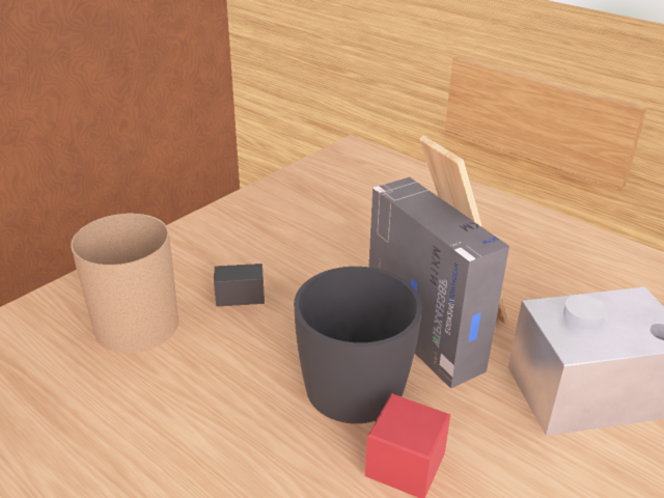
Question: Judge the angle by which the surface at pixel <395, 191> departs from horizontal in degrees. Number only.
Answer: 0

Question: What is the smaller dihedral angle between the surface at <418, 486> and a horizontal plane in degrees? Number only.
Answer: 90

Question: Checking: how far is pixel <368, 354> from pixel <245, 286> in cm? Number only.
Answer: 17.5

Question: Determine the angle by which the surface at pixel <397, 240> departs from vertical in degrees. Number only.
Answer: 0

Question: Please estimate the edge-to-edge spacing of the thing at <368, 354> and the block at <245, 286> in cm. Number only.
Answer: 8.1

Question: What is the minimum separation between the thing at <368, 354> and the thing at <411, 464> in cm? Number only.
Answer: 0.9

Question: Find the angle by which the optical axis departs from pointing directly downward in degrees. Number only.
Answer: 56

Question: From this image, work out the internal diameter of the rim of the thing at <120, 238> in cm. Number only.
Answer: 6.9

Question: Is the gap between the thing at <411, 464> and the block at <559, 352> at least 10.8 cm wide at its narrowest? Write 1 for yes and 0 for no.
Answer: 0

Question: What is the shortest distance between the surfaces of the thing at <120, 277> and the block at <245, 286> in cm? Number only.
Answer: 3.2

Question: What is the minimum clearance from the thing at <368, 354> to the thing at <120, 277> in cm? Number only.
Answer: 10.9

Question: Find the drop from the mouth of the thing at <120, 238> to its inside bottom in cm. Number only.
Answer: 8.0

